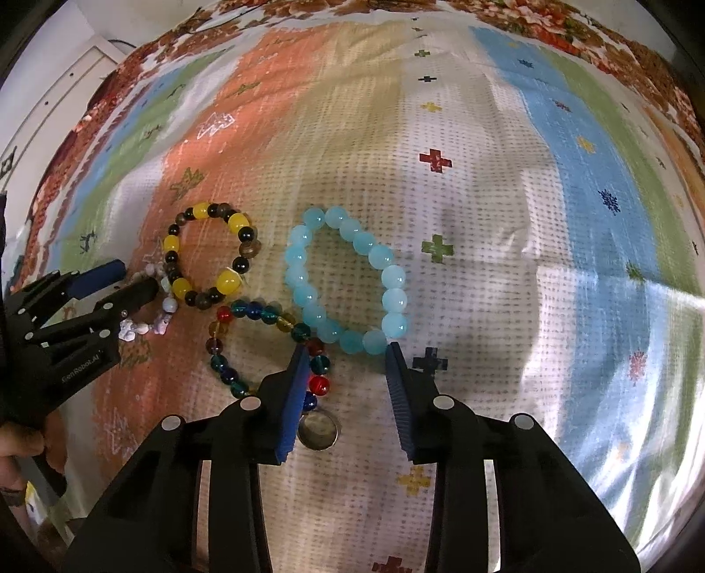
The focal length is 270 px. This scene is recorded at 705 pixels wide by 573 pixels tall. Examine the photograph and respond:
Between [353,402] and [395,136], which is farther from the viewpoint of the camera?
[395,136]

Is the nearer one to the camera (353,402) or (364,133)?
(353,402)

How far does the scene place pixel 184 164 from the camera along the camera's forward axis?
0.188m

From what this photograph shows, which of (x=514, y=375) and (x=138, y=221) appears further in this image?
(x=138, y=221)

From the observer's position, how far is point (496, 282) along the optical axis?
11.8 cm

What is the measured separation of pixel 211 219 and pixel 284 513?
18.3cm

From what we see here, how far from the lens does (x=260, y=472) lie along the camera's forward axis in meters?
0.108

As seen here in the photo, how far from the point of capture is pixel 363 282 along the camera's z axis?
0.130 meters

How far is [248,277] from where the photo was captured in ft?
0.464

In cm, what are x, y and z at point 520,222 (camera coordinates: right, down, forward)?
(9.3, -3.6, 12.4)

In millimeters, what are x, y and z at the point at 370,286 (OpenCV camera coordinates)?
(9, -1, 129)

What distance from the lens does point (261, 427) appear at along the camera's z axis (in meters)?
0.067

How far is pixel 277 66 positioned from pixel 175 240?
0.753 feet

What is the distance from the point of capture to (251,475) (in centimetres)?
5.0

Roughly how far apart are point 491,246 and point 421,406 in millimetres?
90

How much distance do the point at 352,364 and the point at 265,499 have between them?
8.8 centimetres

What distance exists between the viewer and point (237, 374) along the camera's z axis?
12.6cm
